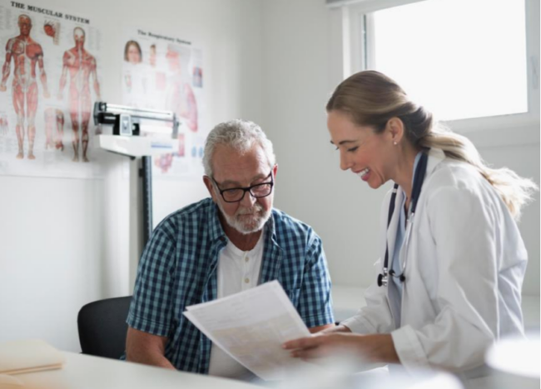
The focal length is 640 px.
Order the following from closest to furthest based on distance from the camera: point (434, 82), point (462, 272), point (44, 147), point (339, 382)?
1. point (462, 272)
2. point (339, 382)
3. point (44, 147)
4. point (434, 82)

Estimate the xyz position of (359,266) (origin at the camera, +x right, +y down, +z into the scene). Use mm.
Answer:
(486, 397, 3512)

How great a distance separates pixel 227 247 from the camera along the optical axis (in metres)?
1.93

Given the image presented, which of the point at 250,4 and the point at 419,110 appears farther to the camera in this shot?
the point at 250,4

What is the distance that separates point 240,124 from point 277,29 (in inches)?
82.9

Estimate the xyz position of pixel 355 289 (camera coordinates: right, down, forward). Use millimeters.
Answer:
(455, 506, 3416)

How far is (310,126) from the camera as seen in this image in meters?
3.71

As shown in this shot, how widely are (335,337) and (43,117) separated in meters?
1.91

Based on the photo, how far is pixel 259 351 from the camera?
1436mm

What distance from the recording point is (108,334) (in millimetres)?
2107

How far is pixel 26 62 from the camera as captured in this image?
272cm

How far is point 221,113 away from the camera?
3648 mm

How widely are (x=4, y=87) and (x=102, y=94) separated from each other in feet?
1.60

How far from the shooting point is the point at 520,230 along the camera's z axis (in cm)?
293

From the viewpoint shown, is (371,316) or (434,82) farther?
(434,82)

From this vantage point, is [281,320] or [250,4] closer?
[281,320]

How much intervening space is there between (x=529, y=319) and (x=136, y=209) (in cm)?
175

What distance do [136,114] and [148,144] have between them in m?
0.15

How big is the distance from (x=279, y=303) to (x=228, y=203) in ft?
2.03

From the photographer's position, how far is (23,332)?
2.68m

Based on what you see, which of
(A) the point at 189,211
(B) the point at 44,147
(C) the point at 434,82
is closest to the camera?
(A) the point at 189,211

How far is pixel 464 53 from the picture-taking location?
3244 mm

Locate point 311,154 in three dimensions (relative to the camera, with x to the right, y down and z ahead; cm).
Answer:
(24, -23, 370)
